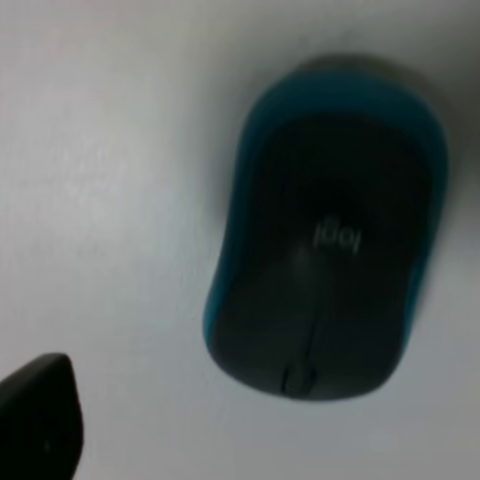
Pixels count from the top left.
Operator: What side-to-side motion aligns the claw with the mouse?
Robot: That's 5 mm right.
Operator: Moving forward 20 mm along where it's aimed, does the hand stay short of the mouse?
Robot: Yes
